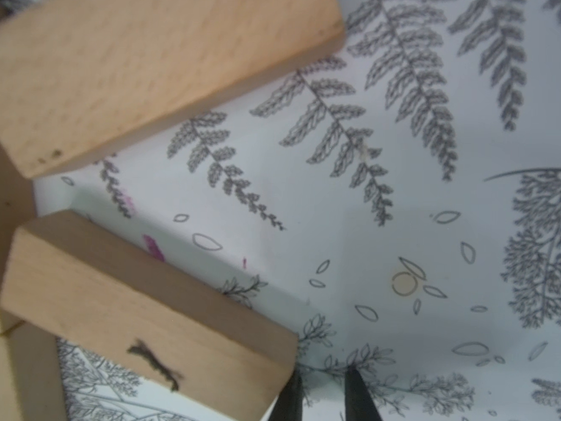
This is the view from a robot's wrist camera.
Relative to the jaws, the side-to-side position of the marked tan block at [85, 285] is 0.059 m to the left.
